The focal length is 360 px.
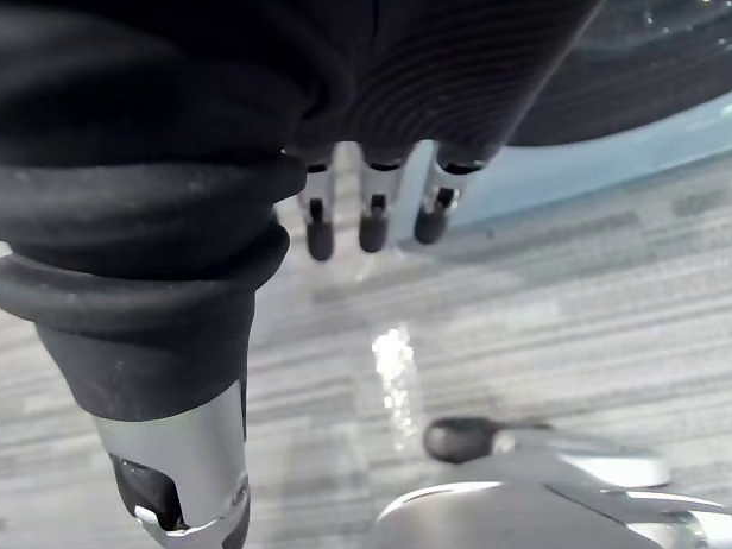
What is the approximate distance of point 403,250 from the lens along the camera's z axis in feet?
2.026

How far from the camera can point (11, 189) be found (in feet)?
0.148

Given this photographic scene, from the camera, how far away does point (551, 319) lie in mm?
531

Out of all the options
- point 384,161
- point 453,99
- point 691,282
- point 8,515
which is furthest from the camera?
point 8,515

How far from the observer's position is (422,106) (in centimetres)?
7.4

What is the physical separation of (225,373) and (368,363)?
53.8 centimetres

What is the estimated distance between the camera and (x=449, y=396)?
54.9 cm

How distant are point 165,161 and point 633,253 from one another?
0.634 metres

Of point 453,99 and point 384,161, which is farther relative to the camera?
point 384,161

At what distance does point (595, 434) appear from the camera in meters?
0.492

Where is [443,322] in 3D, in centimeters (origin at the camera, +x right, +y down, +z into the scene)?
(12.4, 7.7, 57.5)

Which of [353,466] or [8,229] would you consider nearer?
[8,229]

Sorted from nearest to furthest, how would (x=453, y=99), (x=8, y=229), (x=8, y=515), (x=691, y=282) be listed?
(x=8, y=229) < (x=453, y=99) < (x=691, y=282) < (x=8, y=515)

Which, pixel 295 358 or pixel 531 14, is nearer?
pixel 531 14

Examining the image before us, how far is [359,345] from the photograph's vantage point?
0.600m

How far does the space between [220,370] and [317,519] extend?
61.9 cm

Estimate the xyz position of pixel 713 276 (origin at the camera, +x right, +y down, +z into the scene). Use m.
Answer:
(0.463, 0.003, 0.492)

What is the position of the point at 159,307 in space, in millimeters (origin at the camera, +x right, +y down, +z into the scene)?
(-31, 5, 53)

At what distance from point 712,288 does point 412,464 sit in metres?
0.477

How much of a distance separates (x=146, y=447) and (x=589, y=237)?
61.7 centimetres

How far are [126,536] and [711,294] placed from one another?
1.018 meters

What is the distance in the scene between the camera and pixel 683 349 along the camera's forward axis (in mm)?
488

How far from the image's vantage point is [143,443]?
0.064 m
